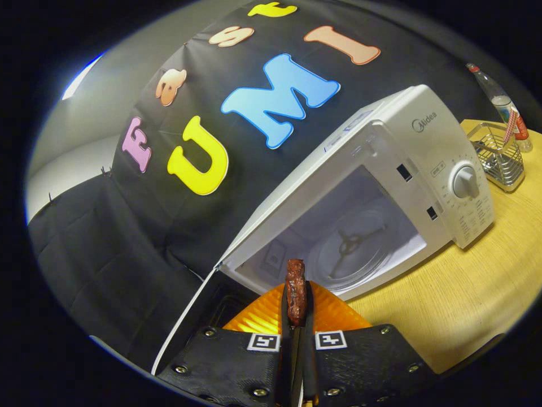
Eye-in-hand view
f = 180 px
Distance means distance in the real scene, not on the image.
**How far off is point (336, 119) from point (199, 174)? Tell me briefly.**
57.7 cm or so.

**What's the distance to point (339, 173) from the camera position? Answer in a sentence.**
It's 14.4 cm away.

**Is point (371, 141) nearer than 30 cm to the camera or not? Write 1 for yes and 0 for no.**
1

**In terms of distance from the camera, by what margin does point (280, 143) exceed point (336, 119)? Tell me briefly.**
Looks like 8.4 cm.

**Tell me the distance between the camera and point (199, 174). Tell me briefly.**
Maybe 73.4 cm.

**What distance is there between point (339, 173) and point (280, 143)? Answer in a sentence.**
I get 49.4 cm.

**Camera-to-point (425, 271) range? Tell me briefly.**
Depth: 17.7 cm.

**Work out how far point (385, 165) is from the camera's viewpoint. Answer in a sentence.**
I'd estimate 13.0 cm.

